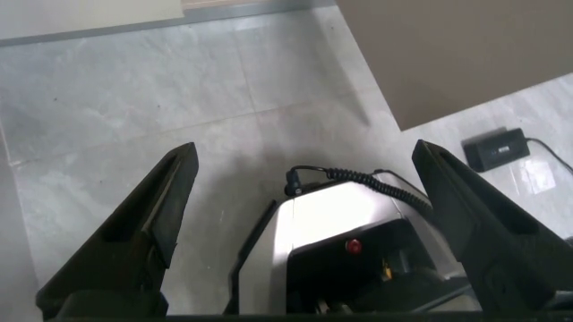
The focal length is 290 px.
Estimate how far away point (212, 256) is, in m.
0.726
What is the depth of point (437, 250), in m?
0.589
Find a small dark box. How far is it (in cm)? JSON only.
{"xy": [490, 152], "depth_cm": 89.9}
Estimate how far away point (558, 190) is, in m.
0.999
